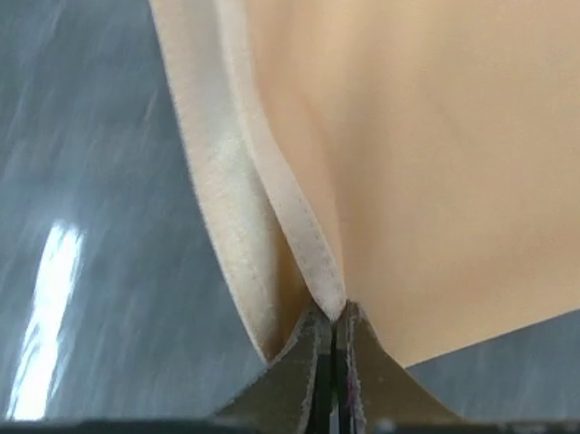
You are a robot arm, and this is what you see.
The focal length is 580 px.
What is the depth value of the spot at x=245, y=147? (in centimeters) About 14.8 centimeters from the camera.
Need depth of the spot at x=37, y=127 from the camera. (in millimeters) That's 150 millimeters.
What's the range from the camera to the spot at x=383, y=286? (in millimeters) Somewhere near 154 millimeters.
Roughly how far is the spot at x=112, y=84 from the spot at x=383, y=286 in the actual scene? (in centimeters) Straight line: 8.7 centimeters.
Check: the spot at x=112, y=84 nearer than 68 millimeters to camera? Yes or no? no
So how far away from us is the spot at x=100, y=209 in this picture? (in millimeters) Its depth is about 151 millimeters.
